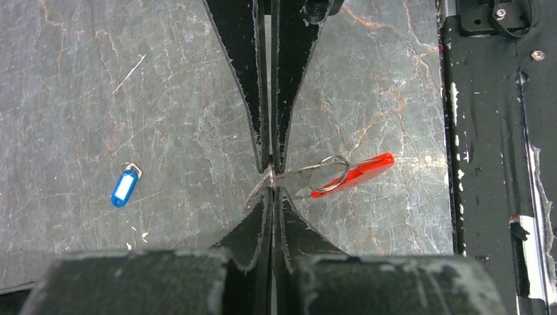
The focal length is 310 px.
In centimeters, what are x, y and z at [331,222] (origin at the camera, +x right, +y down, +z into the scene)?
(5.4, 6.6, 31.4)

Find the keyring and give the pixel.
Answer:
(355, 171)

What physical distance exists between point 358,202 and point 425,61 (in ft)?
0.55

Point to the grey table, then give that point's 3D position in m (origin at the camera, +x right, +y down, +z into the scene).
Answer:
[64,91], at (-0.310, -0.096, 0.441)

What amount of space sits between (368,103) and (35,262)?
17.94 inches

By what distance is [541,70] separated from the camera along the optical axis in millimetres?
293

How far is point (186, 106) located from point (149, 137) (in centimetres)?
6.3

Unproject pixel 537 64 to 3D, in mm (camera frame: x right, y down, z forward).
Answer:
(251, -91, 295)

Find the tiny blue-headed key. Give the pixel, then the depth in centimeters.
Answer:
(123, 188), 37.5 centimeters

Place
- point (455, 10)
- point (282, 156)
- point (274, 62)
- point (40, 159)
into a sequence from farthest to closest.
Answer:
point (40, 159), point (455, 10), point (282, 156), point (274, 62)

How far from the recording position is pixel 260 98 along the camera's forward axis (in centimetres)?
11.8

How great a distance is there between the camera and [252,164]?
0.35m

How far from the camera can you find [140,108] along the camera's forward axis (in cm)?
40.1

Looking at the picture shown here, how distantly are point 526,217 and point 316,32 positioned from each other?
11.28 inches

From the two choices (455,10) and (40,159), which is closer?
(455,10)

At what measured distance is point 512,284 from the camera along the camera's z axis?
0.871ft

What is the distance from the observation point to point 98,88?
0.43 m

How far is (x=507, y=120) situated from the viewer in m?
0.29

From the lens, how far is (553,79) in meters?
0.29

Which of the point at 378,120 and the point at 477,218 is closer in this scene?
the point at 477,218
